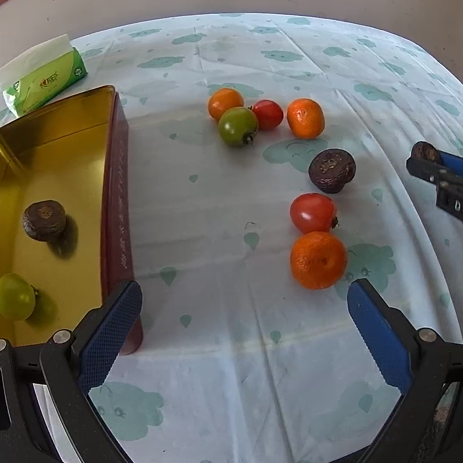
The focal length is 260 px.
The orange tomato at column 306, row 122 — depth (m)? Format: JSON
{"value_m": 0.223}
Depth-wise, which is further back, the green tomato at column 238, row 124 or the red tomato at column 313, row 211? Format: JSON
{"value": "green tomato"}
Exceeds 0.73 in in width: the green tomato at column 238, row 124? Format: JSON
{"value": true}
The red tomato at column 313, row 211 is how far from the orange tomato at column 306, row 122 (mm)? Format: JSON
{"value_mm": 96}
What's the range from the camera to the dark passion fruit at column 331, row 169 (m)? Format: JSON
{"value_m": 0.198}
